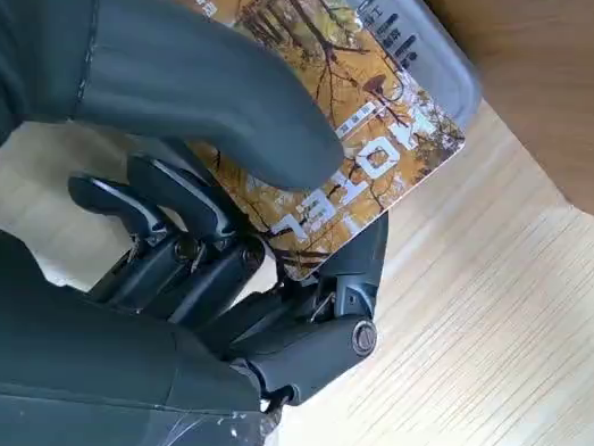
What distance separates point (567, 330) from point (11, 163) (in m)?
0.303

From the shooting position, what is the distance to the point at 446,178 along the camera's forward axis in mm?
240

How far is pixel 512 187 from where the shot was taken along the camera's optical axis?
0.816ft

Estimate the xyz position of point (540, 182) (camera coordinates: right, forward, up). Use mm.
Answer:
(129, 252, 21)

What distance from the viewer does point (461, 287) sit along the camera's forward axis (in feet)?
0.853

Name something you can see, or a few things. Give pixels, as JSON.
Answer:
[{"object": "card", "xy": [334, 116]}]

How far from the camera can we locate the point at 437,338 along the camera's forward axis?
26.6cm

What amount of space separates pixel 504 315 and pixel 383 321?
7.3 centimetres

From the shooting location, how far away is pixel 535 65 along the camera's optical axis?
0.549 feet

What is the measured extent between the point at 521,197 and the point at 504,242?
0.026 m

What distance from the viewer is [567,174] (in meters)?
0.226

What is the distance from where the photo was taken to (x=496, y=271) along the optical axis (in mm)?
261

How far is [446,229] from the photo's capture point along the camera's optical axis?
0.815 feet

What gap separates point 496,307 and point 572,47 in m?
0.166

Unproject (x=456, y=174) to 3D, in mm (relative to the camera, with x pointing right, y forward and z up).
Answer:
(80, 241, 24)
